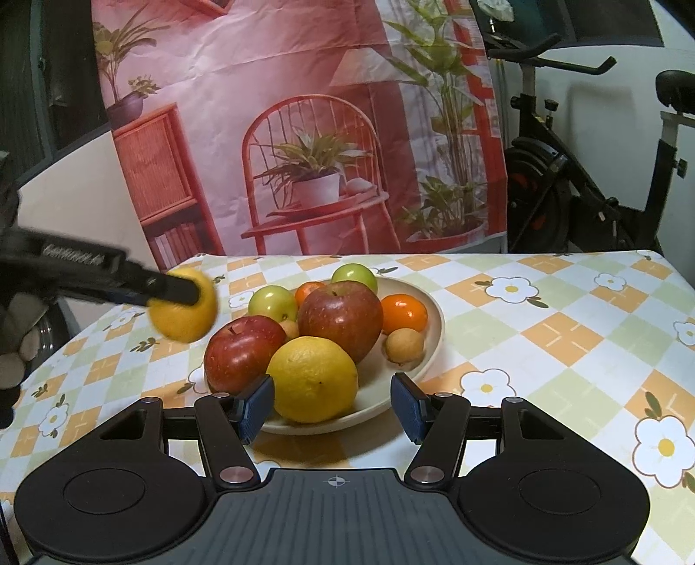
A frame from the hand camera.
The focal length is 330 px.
Which side of the image would the exercise bike at column 556, row 207 move toward on its way to the small tan fruit at column 404, row 346, the left or the right? Left.
Is the small tan fruit at column 404, row 346 narrow enough for fingers limited to a 0.5 in opening? Write 1 for yes and 0 for no. 0
Compared with the exercise bike at column 556, row 207, is the green apple at column 353, row 271 further right or left in the photo? Left.
The beige plate at column 375, row 369 is the goal: which vertical direction on screen gets the exercise bike at column 556, row 207 there? Down.
In the wrist camera image, does the beige plate at column 375, row 369 need to be moved right or left to be at the exercise bike at column 556, row 207? Right.
Down or up in the picture: which way must the green apple at column 353, row 271 go to end up at the beige plate at column 375, row 369? Down.
The exercise bike at column 556, row 207 is the target. Does the green apple at column 353, row 271 need to go farther from the camera or closer to it to reach it? Answer with one word. Farther.
